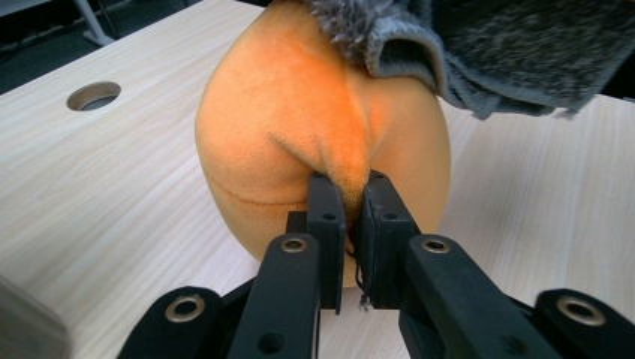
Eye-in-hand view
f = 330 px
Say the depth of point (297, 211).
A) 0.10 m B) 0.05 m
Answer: A) 0.10 m
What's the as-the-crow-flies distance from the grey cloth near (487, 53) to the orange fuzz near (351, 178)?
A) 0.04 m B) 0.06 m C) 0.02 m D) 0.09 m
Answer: D) 0.09 m
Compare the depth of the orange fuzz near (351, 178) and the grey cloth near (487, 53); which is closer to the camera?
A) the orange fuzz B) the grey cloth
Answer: A) the orange fuzz
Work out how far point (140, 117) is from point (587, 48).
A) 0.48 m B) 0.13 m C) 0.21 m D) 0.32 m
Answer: D) 0.32 m
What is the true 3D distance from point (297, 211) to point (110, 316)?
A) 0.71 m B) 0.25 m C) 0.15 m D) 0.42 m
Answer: C) 0.15 m
